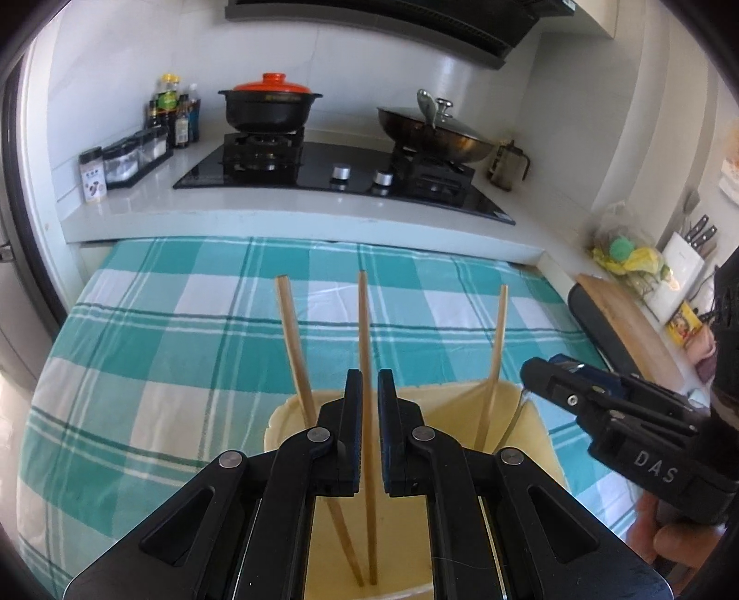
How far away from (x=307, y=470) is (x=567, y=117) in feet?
3.48

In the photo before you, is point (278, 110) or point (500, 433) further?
point (278, 110)

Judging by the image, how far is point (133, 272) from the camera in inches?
12.59

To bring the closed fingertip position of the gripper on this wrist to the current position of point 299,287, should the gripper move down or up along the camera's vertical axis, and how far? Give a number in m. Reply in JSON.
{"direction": "up", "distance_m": 0.059}

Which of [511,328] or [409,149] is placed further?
[409,149]

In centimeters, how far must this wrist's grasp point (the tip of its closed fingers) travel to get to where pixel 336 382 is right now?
16.2

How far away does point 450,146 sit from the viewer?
0.54 metres

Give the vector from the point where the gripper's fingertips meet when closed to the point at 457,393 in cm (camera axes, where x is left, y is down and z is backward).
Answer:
(-5.5, 1.8, -3.0)

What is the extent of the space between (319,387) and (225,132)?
0.89 m

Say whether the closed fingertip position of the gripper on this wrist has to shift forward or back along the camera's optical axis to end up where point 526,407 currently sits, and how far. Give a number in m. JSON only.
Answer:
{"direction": "forward", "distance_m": 0.026}

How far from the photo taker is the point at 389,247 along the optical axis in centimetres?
48.1

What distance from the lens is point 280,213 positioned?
41.0cm

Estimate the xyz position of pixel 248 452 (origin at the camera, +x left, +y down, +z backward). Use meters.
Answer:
(0.103, 0.128, -0.209)

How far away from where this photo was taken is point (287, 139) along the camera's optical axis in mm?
562

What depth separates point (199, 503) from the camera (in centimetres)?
5.1

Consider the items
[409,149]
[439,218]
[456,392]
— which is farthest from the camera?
[409,149]

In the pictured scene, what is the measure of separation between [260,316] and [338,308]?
9.9 cm

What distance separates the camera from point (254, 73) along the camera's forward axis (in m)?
0.61

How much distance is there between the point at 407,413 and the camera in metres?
0.09

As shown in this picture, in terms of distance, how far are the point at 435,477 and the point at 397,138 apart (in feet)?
2.27

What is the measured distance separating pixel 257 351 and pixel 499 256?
48.8 cm

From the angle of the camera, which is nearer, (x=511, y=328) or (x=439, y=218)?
(x=511, y=328)

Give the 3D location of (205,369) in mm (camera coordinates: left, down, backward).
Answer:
(166, 65, -255)

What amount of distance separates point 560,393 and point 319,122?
963 mm

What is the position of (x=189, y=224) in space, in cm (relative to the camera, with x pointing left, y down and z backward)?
(28.5, -13.1, -38.1)

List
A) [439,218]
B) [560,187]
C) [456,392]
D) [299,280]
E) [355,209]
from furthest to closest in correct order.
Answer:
[560,187], [439,218], [355,209], [299,280], [456,392]

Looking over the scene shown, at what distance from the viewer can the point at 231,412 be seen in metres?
0.23
